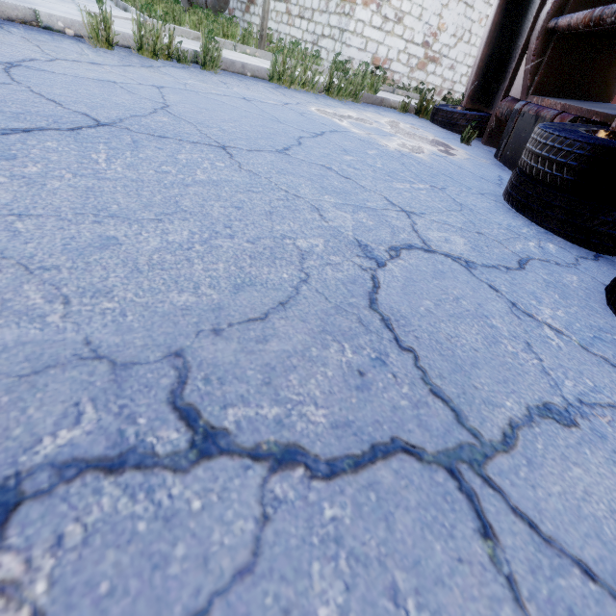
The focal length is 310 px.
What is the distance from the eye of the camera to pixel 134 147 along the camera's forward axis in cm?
150

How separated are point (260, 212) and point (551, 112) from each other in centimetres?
381

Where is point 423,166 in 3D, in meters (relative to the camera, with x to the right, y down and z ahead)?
(1.06, -1.30, 2.83)

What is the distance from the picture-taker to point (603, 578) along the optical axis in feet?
1.88

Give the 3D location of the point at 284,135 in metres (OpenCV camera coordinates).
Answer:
(-0.18, -1.34, 2.39)

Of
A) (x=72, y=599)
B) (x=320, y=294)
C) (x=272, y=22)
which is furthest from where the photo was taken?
(x=272, y=22)

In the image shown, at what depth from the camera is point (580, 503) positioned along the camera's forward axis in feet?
2.22

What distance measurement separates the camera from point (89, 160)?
1292mm

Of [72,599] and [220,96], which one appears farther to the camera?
[220,96]

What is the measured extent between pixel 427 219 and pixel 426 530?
1.60 metres

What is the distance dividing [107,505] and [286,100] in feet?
13.6

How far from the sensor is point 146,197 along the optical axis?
118cm

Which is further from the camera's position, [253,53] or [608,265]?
[253,53]

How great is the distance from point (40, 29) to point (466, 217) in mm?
4458

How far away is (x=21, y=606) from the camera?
1.25 ft

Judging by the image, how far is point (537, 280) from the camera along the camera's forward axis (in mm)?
1527

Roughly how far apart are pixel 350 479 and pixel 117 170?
1435 mm

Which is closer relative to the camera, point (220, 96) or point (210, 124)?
point (210, 124)

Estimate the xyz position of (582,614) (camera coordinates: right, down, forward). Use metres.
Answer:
(0.47, 0.52, 0.52)

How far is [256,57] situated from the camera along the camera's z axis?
677 cm

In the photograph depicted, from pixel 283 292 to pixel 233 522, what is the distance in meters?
0.61

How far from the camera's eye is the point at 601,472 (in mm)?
754

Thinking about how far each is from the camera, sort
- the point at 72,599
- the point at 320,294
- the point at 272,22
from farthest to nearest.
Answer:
the point at 272,22
the point at 320,294
the point at 72,599
